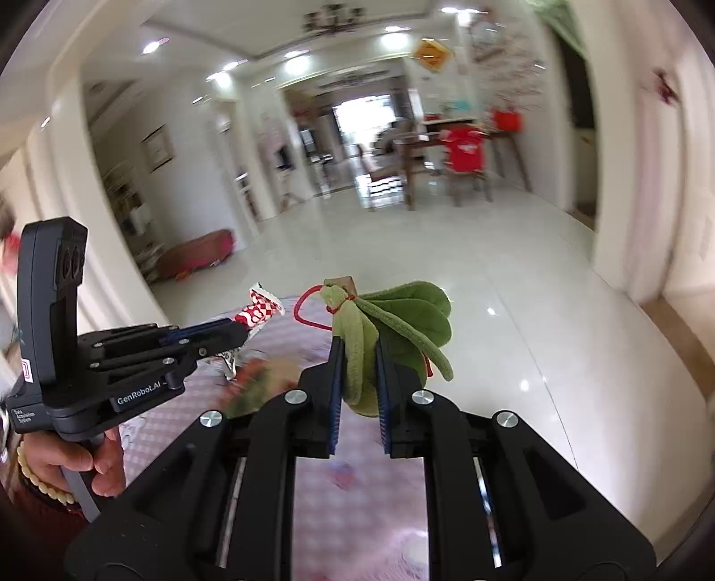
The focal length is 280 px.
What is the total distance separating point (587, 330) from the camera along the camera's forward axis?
955mm

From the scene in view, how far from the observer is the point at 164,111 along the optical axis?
2217 millimetres

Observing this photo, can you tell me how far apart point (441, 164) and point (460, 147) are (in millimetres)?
1613

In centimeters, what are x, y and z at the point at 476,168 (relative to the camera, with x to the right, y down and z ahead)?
(112.9, -103.9, 235.2)

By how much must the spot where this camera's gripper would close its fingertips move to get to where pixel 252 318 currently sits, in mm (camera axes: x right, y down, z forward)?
(-81, -5, 66)

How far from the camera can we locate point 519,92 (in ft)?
6.490

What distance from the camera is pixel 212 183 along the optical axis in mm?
2715

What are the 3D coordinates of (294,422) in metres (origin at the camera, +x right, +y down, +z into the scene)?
(-0.019, 0.043, 0.072)

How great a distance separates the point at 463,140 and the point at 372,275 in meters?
1.551

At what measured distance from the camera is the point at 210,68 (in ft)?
7.945

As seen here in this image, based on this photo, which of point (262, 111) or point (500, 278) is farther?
point (262, 111)

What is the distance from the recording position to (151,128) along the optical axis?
2.297 metres

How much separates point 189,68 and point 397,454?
369.7 centimetres

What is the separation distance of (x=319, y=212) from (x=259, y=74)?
2563 millimetres

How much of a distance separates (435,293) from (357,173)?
4.967 metres

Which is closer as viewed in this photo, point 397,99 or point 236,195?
point 236,195

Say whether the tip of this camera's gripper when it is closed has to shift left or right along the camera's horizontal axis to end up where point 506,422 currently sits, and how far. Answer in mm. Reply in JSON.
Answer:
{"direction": "right", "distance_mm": 41}

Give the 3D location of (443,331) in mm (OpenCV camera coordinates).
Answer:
(47, 30, 147)

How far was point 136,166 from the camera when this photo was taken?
2.513 m

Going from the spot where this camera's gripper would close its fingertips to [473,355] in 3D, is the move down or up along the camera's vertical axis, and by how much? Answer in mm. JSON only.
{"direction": "down", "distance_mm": 307}

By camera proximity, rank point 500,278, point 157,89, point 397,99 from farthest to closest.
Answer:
point 397,99 → point 157,89 → point 500,278

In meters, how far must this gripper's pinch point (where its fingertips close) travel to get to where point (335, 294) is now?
0.035

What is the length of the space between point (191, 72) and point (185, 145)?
0.946m

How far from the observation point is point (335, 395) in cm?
8.5

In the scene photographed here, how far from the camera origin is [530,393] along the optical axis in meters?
0.842

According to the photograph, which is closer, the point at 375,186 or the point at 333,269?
the point at 333,269

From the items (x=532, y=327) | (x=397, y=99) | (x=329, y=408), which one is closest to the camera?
(x=329, y=408)
